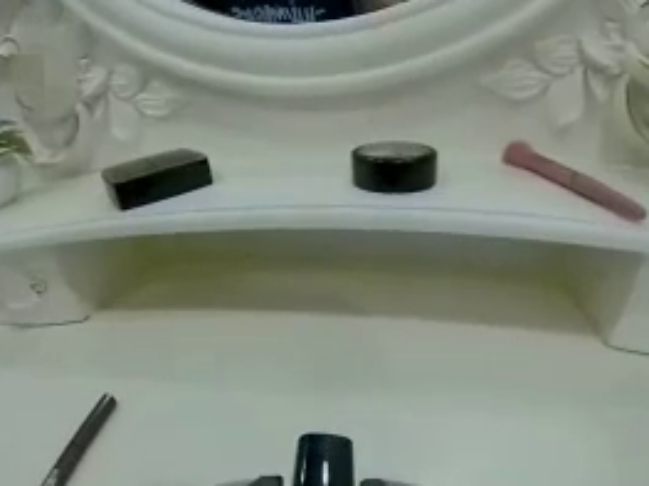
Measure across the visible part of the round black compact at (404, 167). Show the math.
Physical span: about 4.6 cm
Edges: (351, 167), (435, 167)
Span in pixels = 435 - 351 = 84 px
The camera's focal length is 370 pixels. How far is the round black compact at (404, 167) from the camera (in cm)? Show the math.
Depth = focal length * physical span / span in pixels = 370 * 4.6 / 84 = 20.3 cm
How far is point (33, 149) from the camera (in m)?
0.29
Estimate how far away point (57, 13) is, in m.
0.23
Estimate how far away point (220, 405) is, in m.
0.20
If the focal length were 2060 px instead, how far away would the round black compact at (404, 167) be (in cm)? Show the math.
Depth = focal length * physical span / span in pixels = 2060 * 4.6 / 84 = 112.8 cm
